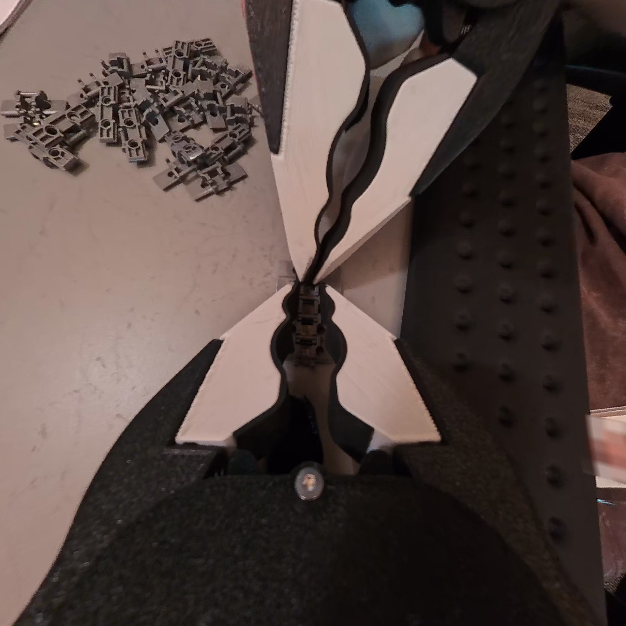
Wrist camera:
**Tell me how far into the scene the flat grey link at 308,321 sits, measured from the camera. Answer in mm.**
Roughly 152 millimetres.

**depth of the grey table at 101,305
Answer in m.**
Close to 0.146 metres.

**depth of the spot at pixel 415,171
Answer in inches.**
Close to 4.1 inches.

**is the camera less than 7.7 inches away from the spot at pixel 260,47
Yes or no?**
yes

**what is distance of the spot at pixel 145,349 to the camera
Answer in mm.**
Roughly 142 millimetres from the viewpoint.

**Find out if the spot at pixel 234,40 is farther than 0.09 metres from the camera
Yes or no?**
yes

